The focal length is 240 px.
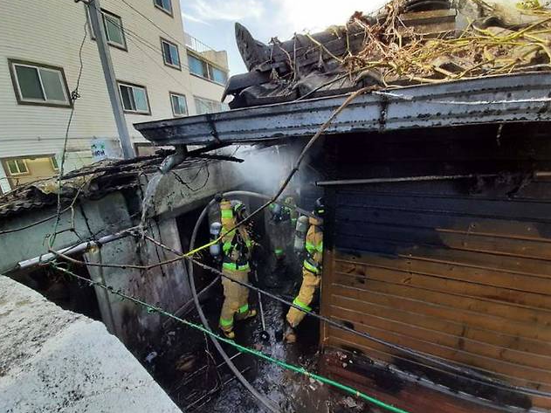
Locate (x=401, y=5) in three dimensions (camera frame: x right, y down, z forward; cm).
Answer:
(187, -298, 360)

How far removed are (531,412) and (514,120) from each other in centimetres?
413

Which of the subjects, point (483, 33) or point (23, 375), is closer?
point (23, 375)

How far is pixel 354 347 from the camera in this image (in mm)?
4149

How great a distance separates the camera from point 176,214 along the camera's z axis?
22.5 ft

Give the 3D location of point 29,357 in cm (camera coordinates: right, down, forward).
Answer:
(-112, 69, 112)

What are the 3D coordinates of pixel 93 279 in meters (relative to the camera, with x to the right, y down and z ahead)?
(-3.69, 1.50, 5.00)

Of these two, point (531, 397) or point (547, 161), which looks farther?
point (531, 397)

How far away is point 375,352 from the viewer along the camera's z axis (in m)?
3.98

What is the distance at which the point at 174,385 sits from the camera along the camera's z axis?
17.3 feet

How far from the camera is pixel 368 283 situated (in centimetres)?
370

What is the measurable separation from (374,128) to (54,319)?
2537 millimetres

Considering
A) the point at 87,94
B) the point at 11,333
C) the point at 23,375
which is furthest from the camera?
the point at 87,94

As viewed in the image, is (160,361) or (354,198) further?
(160,361)

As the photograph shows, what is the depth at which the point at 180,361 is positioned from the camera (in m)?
5.85

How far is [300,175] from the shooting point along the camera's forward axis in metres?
8.06

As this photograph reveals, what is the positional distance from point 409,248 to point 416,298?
77 centimetres

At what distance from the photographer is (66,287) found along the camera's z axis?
15.8 ft

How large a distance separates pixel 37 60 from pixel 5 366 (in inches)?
560

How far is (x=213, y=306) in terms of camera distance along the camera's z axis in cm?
765

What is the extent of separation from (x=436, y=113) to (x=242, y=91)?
2569 mm

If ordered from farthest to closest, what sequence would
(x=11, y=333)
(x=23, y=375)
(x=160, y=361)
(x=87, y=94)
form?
1. (x=87, y=94)
2. (x=160, y=361)
3. (x=11, y=333)
4. (x=23, y=375)

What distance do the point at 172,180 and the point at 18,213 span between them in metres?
3.01
